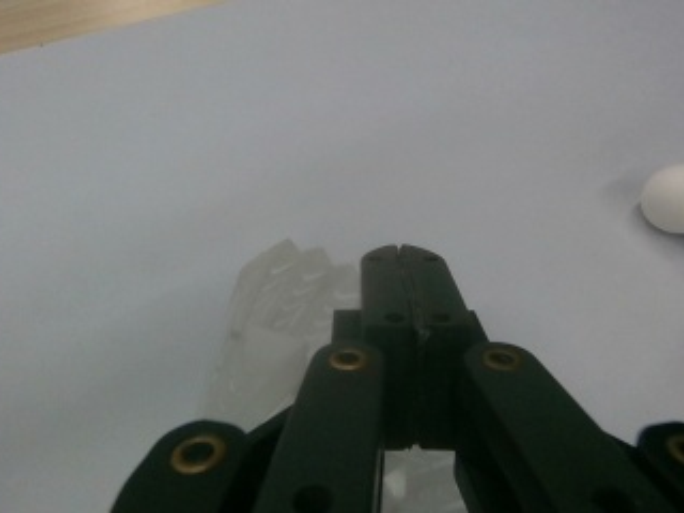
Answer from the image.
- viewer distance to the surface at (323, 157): 19.2 cm
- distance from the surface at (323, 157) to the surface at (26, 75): 14.4 cm
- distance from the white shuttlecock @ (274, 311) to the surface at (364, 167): 7.4 cm
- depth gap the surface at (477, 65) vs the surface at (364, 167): 4.3 cm
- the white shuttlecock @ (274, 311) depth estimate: 14.8 cm
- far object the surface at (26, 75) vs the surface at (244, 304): the surface at (26, 75)
